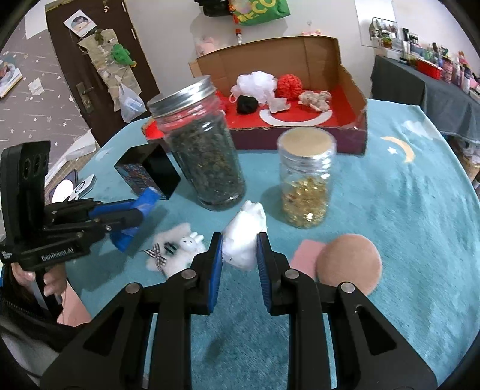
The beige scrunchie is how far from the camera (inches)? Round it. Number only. 4
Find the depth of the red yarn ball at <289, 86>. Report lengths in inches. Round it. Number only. 13
